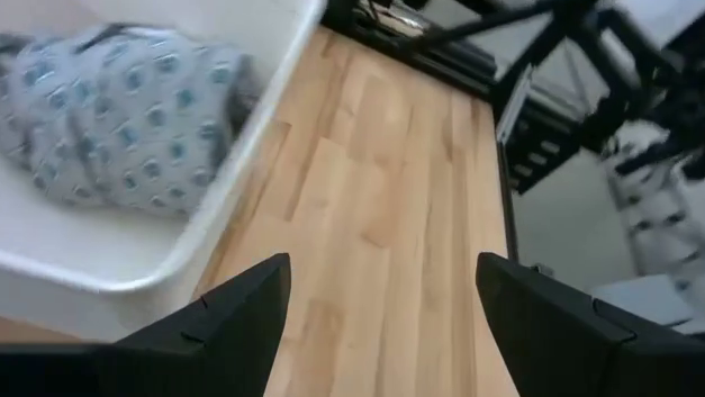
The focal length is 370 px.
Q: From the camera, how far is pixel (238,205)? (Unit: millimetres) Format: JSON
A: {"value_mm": 419}
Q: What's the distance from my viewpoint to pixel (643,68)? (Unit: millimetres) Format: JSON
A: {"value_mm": 710}
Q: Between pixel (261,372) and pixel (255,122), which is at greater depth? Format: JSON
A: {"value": "pixel (255,122)"}
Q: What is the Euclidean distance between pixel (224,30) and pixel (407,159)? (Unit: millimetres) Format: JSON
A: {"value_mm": 315}
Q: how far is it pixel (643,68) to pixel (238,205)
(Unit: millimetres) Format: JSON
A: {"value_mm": 806}
